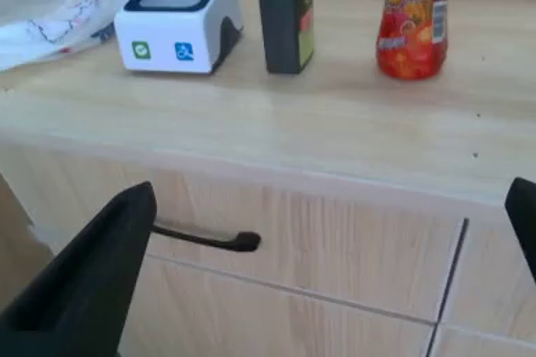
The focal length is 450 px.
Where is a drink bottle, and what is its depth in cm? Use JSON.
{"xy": [414, 20], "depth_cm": 37.5}
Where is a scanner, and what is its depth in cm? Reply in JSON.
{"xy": [179, 20], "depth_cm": 42.0}
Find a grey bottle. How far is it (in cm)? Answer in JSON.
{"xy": [285, 17], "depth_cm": 40.5}
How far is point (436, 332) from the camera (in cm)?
41.4
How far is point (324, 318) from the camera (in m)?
0.461
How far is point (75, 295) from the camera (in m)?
0.084
